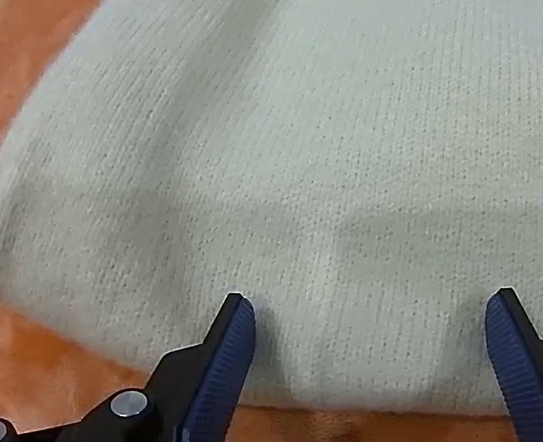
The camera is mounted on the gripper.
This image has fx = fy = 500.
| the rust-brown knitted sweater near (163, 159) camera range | Not in view. |
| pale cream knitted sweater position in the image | (447, 121) |
